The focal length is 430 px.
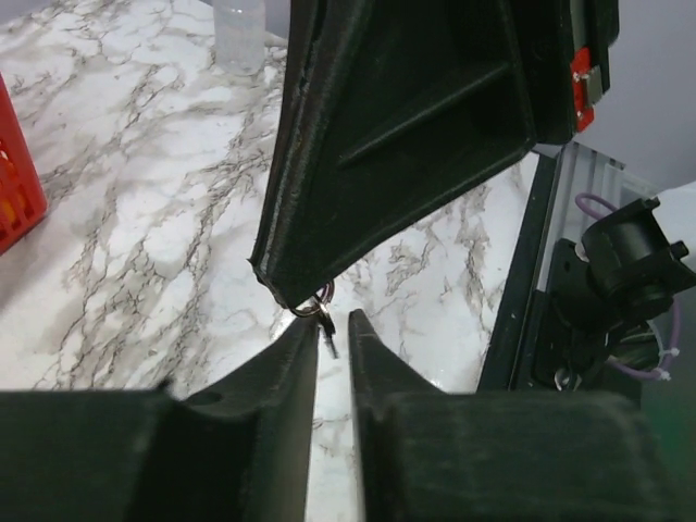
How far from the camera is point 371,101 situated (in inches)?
3.94

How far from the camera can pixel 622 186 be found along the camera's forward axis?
61.2 cm

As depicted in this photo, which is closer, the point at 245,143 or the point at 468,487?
the point at 468,487

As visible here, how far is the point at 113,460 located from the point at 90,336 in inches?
15.24

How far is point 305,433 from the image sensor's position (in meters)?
0.108

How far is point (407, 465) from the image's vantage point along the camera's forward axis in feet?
0.102

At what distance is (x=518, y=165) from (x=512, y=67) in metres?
0.539

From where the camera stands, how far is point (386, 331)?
1.366ft

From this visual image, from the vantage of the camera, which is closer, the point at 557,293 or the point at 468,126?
the point at 468,126

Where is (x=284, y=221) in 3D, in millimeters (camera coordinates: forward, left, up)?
(99, 15, 10)

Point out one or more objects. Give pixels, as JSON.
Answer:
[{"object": "small key", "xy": [322, 318]}, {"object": "clear bottle", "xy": [240, 27]}]

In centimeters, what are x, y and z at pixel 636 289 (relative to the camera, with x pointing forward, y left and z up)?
(35.6, -24.1, -2.0)

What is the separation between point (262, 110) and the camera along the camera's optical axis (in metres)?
0.551

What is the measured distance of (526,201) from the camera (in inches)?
21.99

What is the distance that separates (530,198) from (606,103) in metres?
0.174

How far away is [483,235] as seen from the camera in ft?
1.673

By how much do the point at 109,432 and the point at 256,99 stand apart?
58.7 cm

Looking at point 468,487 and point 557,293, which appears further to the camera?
point 557,293
